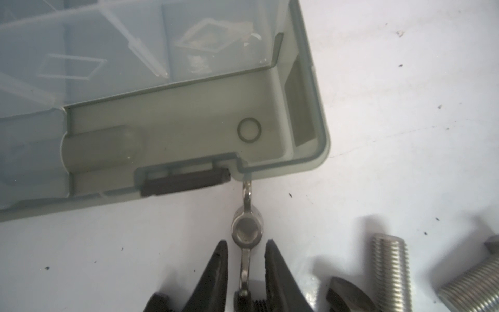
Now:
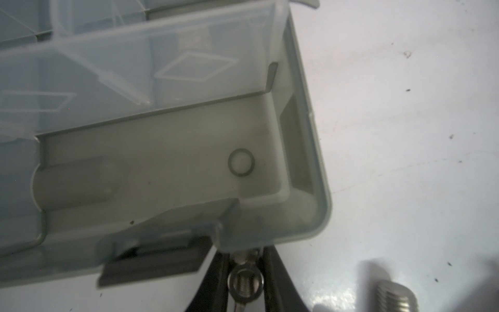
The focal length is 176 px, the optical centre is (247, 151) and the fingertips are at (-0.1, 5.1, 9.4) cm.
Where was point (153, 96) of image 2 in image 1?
[169, 69]
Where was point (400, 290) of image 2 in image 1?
[392, 237]
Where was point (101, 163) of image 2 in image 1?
[123, 131]
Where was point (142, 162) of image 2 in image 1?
[159, 130]
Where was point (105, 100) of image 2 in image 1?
[129, 70]
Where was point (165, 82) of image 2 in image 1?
[181, 54]
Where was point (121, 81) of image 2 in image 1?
[146, 49]
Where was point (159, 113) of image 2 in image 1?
[174, 86]
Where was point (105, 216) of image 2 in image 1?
[125, 178]
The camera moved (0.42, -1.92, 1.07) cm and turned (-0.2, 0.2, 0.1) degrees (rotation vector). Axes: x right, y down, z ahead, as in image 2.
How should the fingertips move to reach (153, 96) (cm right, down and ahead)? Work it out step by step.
Same point in image 1: (169, 69)
Lens distortion: small, but non-square pixels can throw off triangulation
Estimated depth ~ 9.1 cm
Right of the camera ~ -4.8 cm
Down from the camera ~ -2.7 cm
Offset = (right, down, depth) - fingertips = (-4.8, -2.7, 9.1) - (-0.1, 5.1, 9.4) = (-4.7, -7.8, -0.3) cm
Would closing now pinch that exact spot? no
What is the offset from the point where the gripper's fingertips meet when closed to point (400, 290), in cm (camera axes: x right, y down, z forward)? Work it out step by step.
Same point in image 1: (392, 237)
Lens distortion: small
With the camera's turn undone = (392, 237) rotated by (0.2, -0.2, -0.1) degrees = (391, 236)
Shift in y = 236 - 290 = -54 px
Pixels from centre = 236 - 151 = 85 px
Depth = (focal length * move down - pixels from centre * move ahead) / shift = (176 * (-1.92) - 85 * 1.07) / (-54) = (-337.92 - 90.95) / (-54) = -428.87 / (-54) = 7.9 cm
Right of the camera ~ 7.0 cm
Down from the camera ~ 5.9 cm
Offset = (right, down, depth) - fingertips = (7.0, 5.9, 7.9) - (-0.1, 5.1, 9.4) = (7.1, 0.8, -1.5) cm
Would closing now pinch that exact spot? no
